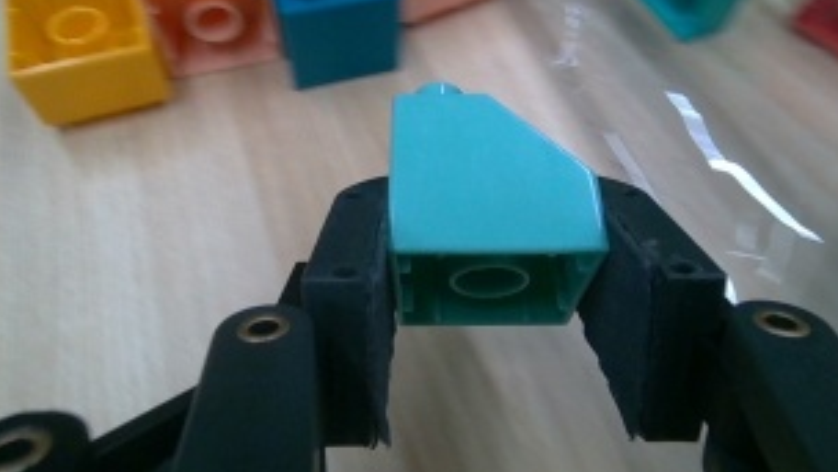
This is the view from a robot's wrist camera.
- Grasp planning: width of the teal block at pixel (497, 213)?
A: 57 mm
B: 26 mm
- B
